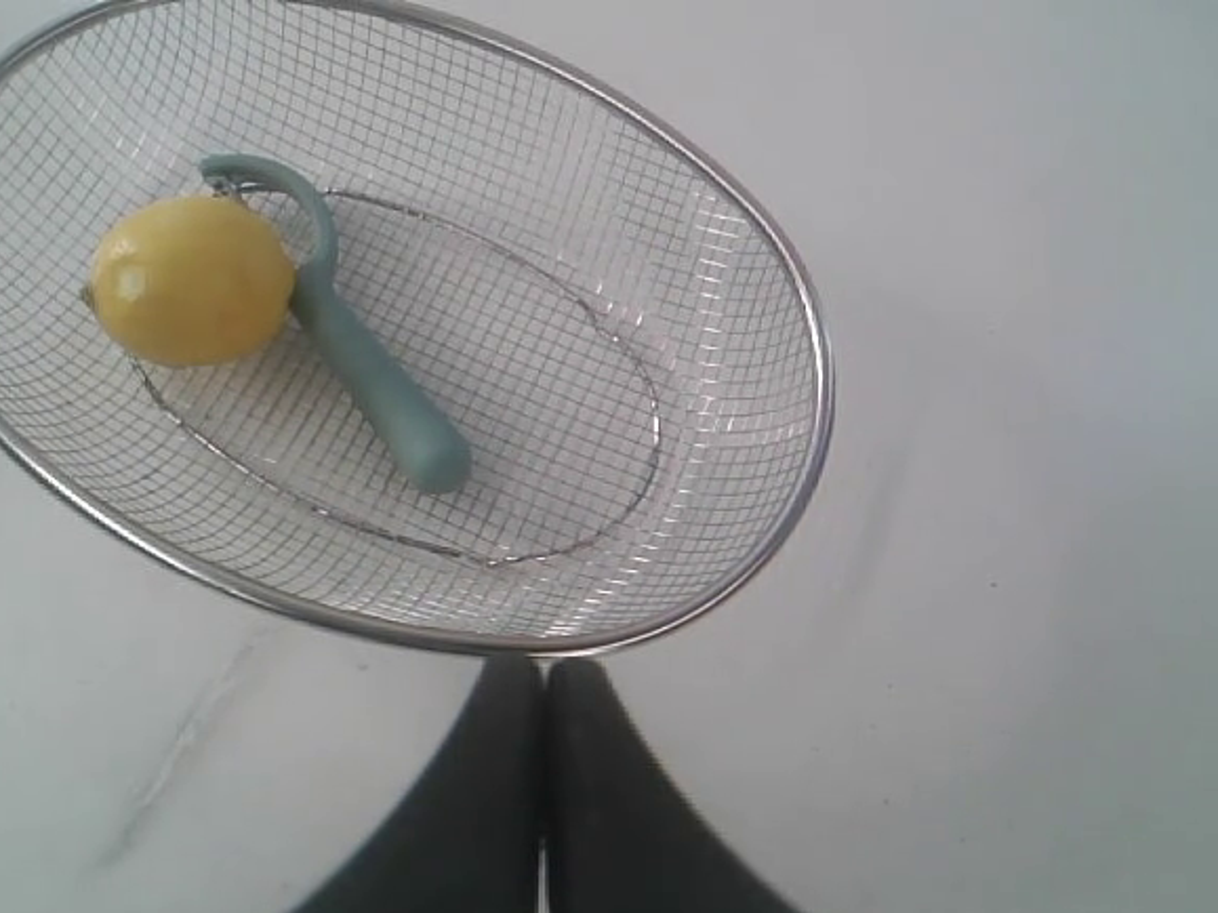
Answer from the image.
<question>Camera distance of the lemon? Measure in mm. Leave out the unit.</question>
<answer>335</answer>
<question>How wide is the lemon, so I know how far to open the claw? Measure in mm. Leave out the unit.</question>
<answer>64</answer>
